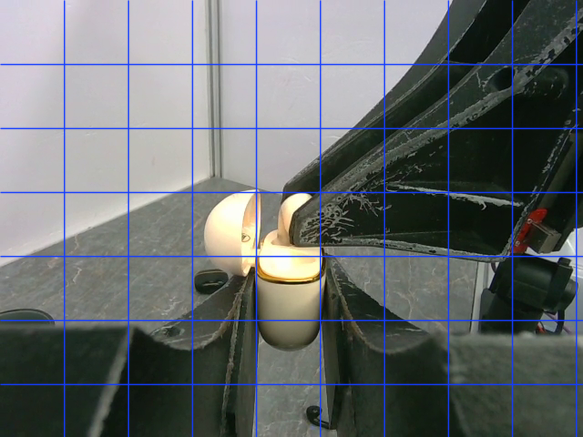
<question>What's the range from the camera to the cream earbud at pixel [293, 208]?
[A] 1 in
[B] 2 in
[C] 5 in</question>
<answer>[C] 5 in</answer>
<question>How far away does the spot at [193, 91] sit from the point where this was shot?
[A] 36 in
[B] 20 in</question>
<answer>[A] 36 in</answer>
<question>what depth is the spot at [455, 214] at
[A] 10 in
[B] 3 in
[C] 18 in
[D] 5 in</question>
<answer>[D] 5 in</answer>
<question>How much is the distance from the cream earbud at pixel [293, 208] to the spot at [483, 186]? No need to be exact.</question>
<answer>3 in</answer>
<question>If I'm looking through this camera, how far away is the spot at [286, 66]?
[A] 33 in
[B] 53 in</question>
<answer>[A] 33 in</answer>
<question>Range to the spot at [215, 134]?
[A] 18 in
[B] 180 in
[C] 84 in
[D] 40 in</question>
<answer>[D] 40 in</answer>
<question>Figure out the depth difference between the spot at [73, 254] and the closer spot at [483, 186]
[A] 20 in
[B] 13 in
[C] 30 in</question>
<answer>[A] 20 in</answer>
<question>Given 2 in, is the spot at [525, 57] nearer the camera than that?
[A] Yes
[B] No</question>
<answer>[B] No</answer>
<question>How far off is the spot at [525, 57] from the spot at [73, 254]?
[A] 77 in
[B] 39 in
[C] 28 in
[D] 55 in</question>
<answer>[C] 28 in</answer>
